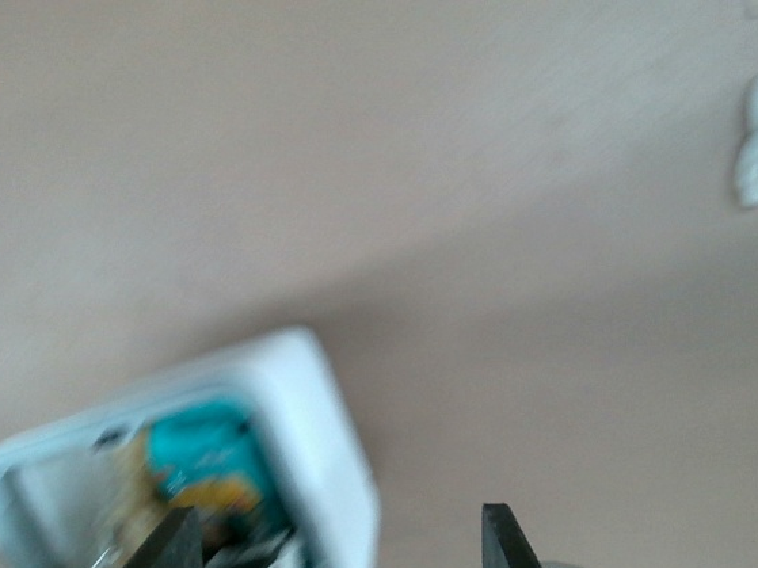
How much left-right adjustment before the fingers are lined up with the teal snack packet? Reply in plain English.

The lateral shift required before the jaws line up with the teal snack packet is 6.4 centimeters left.

How far forward until the jaws are level with the teal snack packet? Reply in plain English.

The along-axis distance from the fingertips to the teal snack packet works out to 6.9 centimeters.

